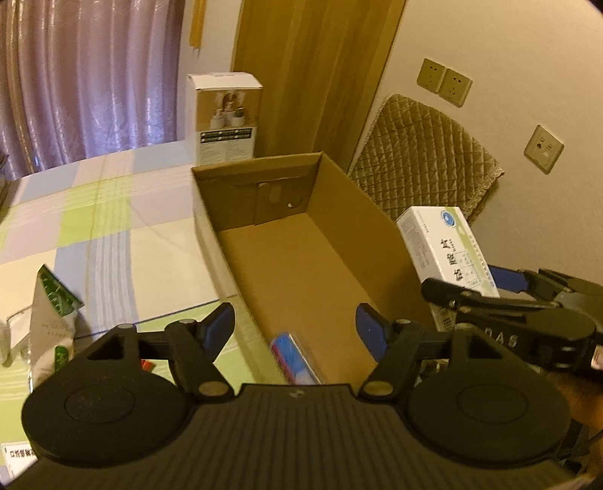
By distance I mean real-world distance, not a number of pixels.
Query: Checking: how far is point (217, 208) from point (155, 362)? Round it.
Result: 9 inches
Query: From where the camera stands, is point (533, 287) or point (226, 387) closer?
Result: point (226, 387)
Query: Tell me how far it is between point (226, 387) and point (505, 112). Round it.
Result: 31 inches
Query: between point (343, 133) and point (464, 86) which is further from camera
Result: point (343, 133)
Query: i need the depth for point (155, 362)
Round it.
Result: 11 inches
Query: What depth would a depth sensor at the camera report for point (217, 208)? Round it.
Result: 16 inches
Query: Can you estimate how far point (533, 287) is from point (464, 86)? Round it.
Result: 26 inches
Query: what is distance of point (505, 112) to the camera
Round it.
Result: 20 inches
